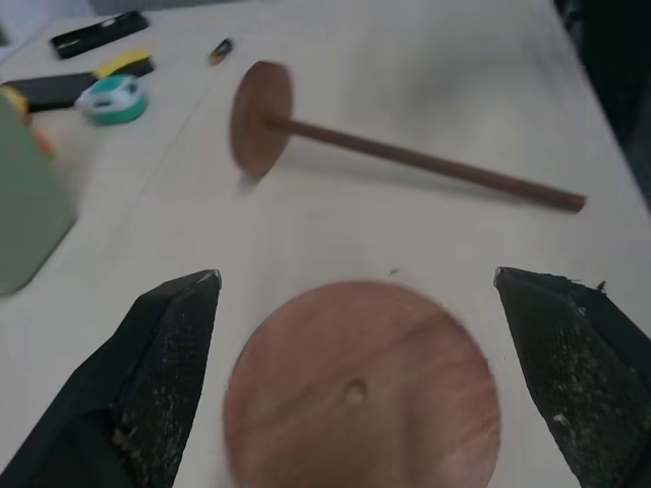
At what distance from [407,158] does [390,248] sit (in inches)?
2.88

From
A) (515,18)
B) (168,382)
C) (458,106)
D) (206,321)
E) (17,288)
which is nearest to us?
(168,382)

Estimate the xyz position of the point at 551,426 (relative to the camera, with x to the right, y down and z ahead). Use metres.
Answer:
(0.046, 0.037, 0.080)

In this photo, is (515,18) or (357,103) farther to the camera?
(515,18)

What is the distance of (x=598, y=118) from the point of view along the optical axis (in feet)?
1.05

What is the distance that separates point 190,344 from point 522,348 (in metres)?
0.07

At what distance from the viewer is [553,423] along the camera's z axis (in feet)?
0.26

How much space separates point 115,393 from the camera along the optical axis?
5.7cm

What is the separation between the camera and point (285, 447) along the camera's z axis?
0.19 meters

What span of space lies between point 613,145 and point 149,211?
14.48 inches

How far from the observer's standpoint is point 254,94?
29.4cm

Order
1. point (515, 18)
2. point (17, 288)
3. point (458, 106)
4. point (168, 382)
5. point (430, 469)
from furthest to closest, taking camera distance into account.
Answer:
1. point (515, 18)
2. point (458, 106)
3. point (17, 288)
4. point (430, 469)
5. point (168, 382)

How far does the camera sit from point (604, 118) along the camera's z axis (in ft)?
1.05

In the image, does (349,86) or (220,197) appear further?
(349,86)

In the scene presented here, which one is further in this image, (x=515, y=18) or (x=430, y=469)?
(x=515, y=18)

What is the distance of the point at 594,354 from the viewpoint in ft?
0.22

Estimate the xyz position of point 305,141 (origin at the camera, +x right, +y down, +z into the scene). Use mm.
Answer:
(-17, -90, 348)

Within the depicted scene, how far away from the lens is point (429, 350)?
210 millimetres

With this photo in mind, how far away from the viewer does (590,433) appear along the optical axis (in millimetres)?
68

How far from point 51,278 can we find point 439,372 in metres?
0.29

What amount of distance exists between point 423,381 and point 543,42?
0.39 meters

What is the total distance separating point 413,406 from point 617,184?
8.47 inches

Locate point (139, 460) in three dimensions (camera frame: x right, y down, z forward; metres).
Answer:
(-0.029, 0.033, 0.061)
